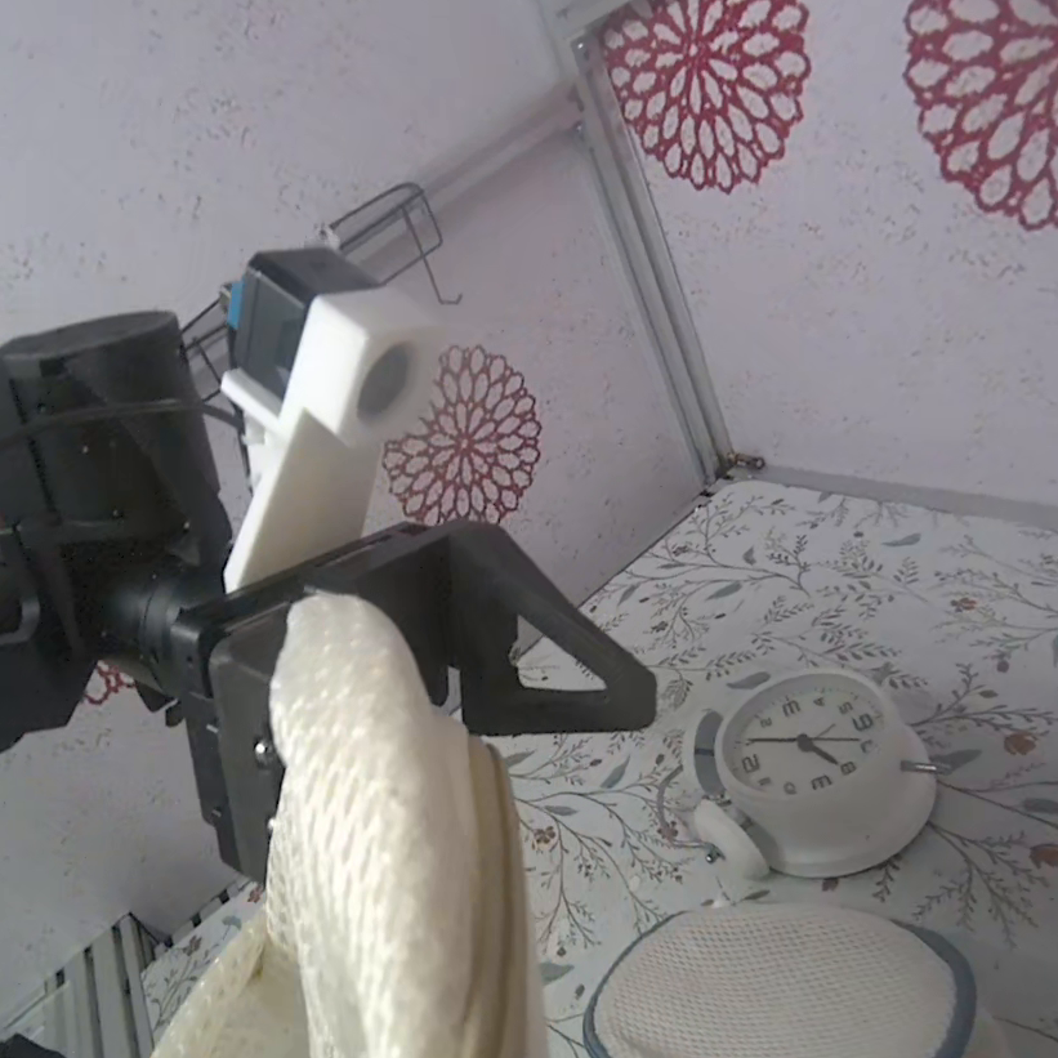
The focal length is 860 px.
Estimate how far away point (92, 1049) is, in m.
0.694
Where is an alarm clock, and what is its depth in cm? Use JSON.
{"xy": [815, 781], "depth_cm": 48.7}
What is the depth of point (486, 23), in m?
0.740
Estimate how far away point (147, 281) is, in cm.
68.5
